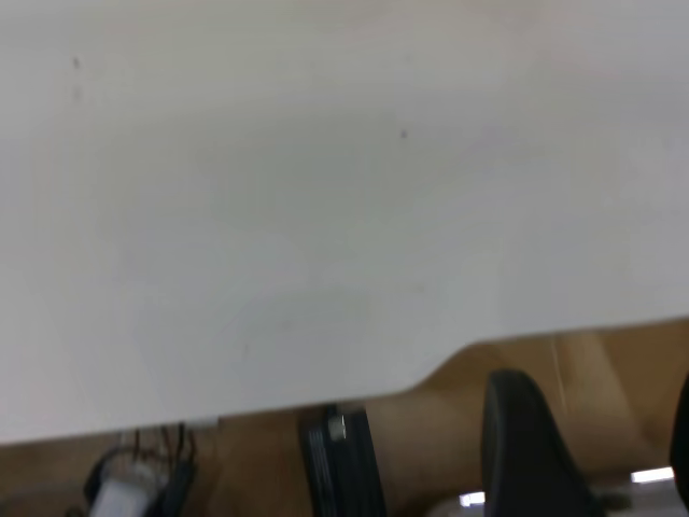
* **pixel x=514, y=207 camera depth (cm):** 41
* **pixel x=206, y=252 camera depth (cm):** 40
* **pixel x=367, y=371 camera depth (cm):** 39
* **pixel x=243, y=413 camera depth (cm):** 38
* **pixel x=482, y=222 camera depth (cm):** 41
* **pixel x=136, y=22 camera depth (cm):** 43
